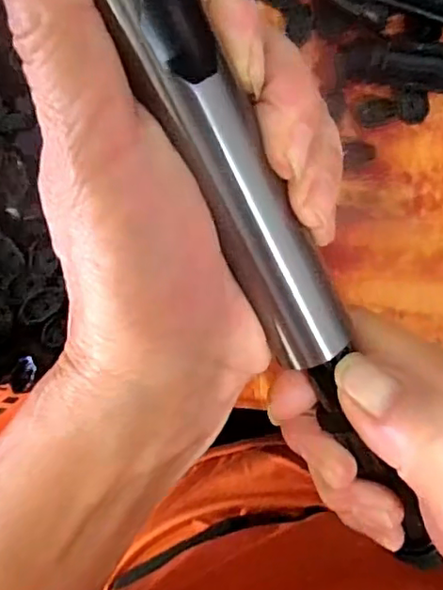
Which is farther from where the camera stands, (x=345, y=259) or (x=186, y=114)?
(x=345, y=259)

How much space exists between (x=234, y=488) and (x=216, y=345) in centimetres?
23.6

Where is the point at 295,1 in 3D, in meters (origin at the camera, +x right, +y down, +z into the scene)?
(0.040, -0.159, 0.309)

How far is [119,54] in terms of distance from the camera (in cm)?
13.3

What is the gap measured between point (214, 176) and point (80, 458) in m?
0.08

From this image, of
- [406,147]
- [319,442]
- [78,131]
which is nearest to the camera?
[78,131]

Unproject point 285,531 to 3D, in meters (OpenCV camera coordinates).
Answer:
(0.031, 0.112, 0.290)

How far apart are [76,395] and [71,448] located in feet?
0.05

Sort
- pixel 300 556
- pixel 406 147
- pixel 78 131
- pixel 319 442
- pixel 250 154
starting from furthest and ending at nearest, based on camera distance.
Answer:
pixel 406 147 → pixel 300 556 → pixel 319 442 → pixel 250 154 → pixel 78 131

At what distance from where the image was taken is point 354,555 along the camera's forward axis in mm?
255

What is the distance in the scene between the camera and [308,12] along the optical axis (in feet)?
1.02

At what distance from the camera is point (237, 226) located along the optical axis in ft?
0.52

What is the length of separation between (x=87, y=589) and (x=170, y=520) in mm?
174

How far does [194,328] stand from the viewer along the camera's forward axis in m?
0.15

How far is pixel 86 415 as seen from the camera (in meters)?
0.16

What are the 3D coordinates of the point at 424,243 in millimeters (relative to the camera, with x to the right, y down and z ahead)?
(110, -28, 313)

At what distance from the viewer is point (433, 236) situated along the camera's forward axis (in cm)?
31.1

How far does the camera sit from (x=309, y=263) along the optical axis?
6.62 inches

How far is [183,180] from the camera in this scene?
0.14m

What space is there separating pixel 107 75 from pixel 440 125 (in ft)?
0.76

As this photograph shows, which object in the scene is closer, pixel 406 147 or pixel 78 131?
pixel 78 131

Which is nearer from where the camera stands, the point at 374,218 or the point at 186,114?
the point at 186,114

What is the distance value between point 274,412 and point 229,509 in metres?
0.19
